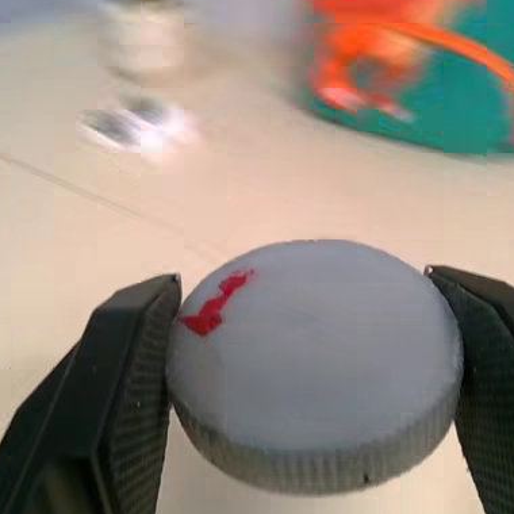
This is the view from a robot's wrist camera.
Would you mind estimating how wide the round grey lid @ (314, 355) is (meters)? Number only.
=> 0.044
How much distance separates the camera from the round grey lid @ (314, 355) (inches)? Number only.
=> 3.1
